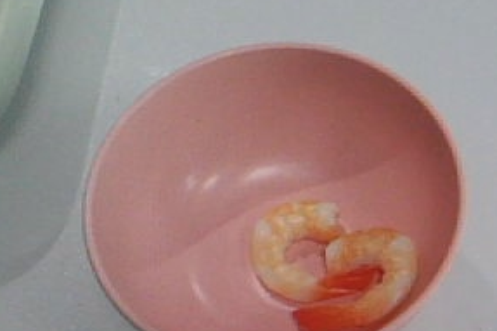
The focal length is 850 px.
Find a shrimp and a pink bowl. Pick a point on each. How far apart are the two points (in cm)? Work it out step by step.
Shrimp: pixel (380, 253), depth ≈ 33.5 cm
Pink bowl: pixel (257, 127), depth ≈ 35.1 cm
Difference in the image plane ≈ 7.2 cm
Depth difference = 35.1 − 33.5 = 1.6 cm
Distance = √(difference in the image plane² + depth difference²) = √(7.2² + 1.6²) = 7.4 cm
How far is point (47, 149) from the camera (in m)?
0.384
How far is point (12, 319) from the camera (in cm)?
34.5
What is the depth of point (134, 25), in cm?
42.0
